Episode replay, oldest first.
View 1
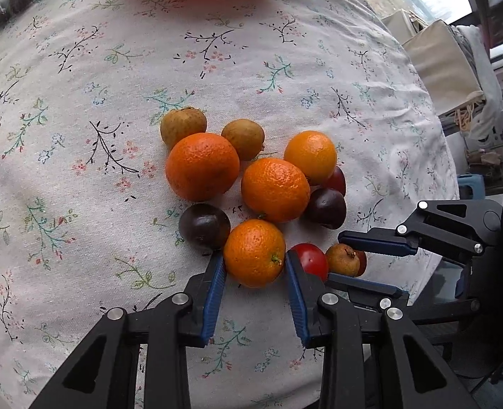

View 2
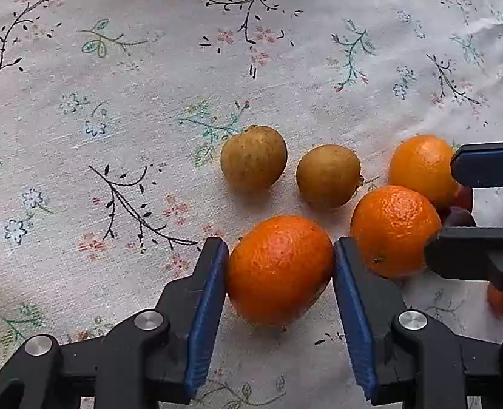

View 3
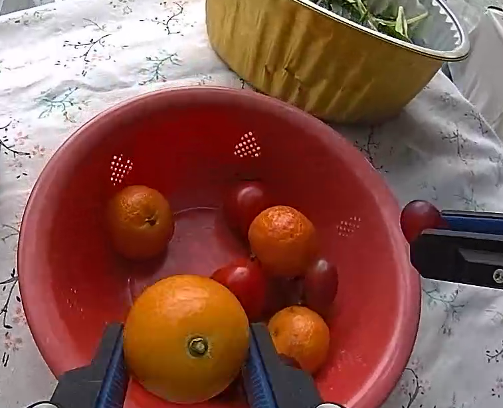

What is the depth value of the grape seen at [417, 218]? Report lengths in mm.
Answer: About 157 mm
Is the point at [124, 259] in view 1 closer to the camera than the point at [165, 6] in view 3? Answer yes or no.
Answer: Yes
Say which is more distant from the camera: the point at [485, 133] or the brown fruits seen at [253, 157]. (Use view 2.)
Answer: The point at [485, 133]
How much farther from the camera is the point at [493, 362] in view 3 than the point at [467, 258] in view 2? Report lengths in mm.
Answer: 163 mm
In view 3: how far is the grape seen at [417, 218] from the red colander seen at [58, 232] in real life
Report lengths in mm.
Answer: About 154 mm
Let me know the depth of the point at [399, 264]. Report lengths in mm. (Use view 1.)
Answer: About 202 mm
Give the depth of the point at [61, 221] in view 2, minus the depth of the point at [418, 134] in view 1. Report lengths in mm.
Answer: -103 mm
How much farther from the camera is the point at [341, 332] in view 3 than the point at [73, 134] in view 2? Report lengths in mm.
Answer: 76 mm
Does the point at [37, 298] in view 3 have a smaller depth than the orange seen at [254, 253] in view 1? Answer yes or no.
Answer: No
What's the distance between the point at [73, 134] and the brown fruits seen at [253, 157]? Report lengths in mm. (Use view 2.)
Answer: About 75 mm
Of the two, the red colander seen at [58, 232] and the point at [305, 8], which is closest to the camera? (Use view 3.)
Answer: The red colander seen at [58, 232]
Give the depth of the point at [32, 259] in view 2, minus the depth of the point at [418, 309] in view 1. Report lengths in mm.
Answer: 35 mm
